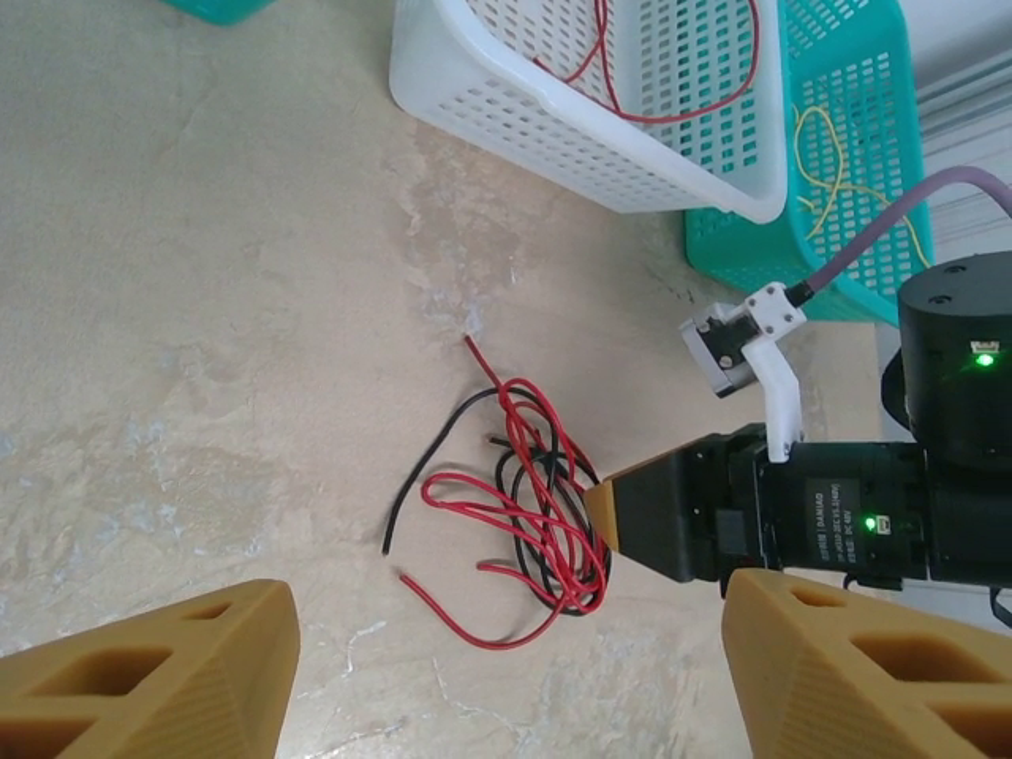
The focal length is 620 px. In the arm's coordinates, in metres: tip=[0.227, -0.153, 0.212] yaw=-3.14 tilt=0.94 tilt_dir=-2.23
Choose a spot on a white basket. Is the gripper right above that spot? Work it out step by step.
White basket: pixel (465, 75)
Spot straight below the gripper: (184, 549)
Offset right in the picture ≈ 0.071 m
Offset up in the picture ≈ 0.206 m
Picture right, in the arm's axes = (cos(yaw), sin(yaw)) = (cos(-3.14), sin(-3.14)) = (-1.000, -0.002)
Picture up, in the arm's axes = (-sin(yaw), cos(yaw)) = (0.002, -1.000)
Move = offset right × picture right + offset up × picture up = 0.071 × (-1.000, -0.002) + 0.206 × (0.002, -1.000) = (-0.071, -0.206) m
Target = tip + move = (0.227, -0.153) + (-0.071, -0.206) = (0.156, -0.359) m
Length of the move = √((-0.071)² + (-0.206)²) = 0.218 m
Lined up (within 0.02 m)? 0.218 ≥ 0.02, so no
